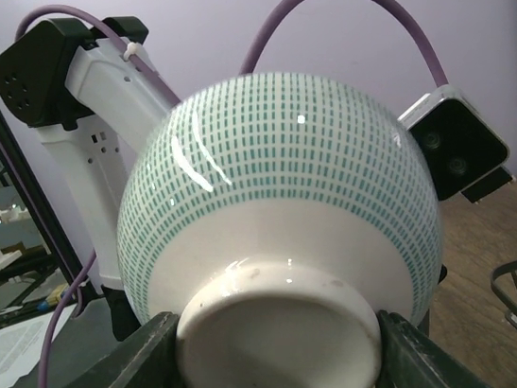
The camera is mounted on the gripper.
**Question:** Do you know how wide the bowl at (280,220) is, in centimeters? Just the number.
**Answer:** 7.4

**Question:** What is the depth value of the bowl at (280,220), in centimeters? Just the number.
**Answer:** 8.3

